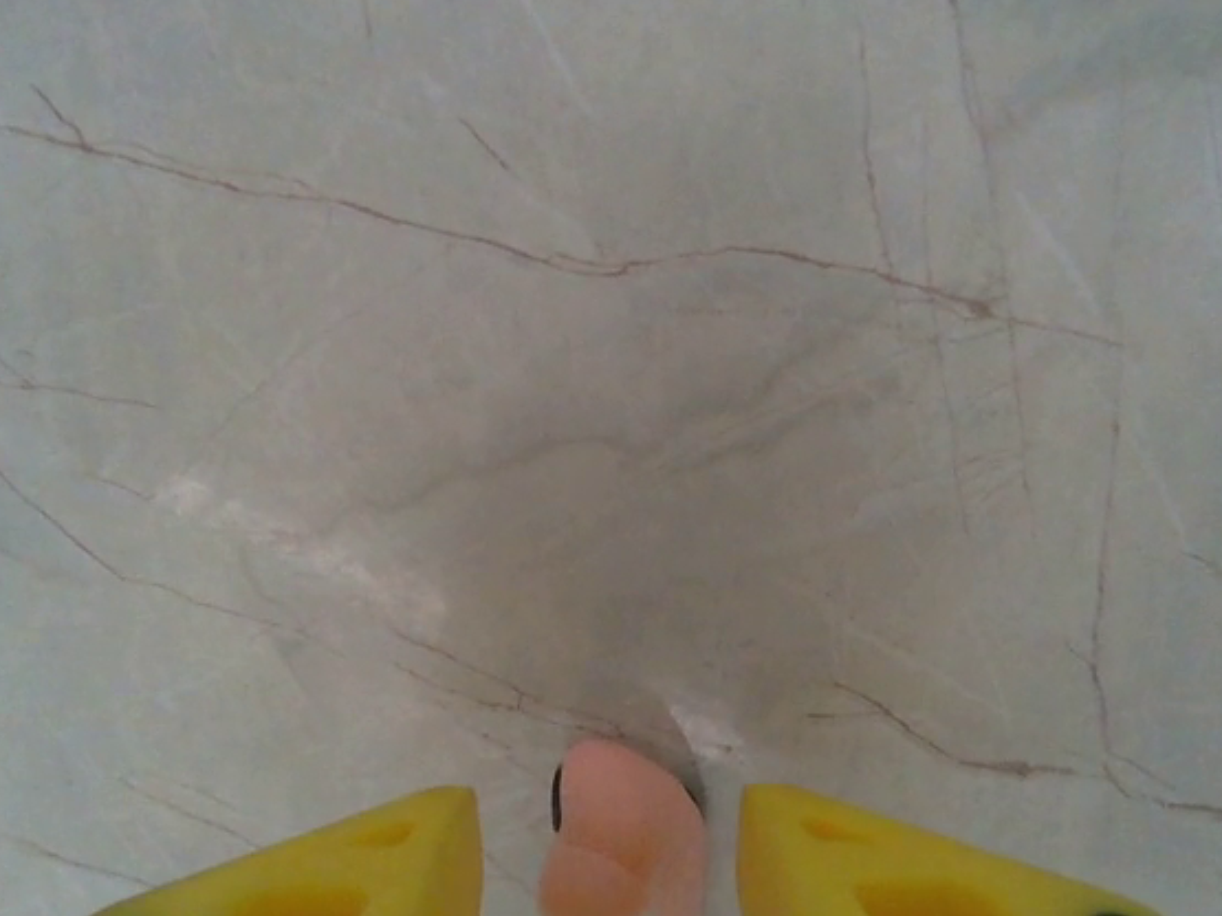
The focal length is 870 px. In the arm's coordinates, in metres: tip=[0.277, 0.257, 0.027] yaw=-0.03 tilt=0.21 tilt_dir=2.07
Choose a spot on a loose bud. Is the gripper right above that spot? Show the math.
Loose bud: at (622, 844)
Spot straight below the gripper: (614, 785)
Gap right in the picture ≈ 0.001 m
Gap up in the picture ≈ -0.005 m
Picture right, in the arm's axes = (cos(yaw), sin(yaw)) = (cos(-0.03), sin(-0.03)) = (1.000, -0.030)
Picture up, in the arm's axes = (-sin(yaw), cos(yaw)) = (0.030, 1.000)
Move = gap right · picture right + gap up · picture up = 0.001 · (1.000, -0.030) + (-0.005) · (0.030, 1.000) = (0.001, -0.005) m
Goal = tip + move = (0.277, 0.257) + (0.001, -0.005) = (0.278, 0.252) m
Distance to move = √(0.001² + (-0.005)²) = 0.005 m
Lined up (within 0.02 m)? 0.005 < 0.02, so yes
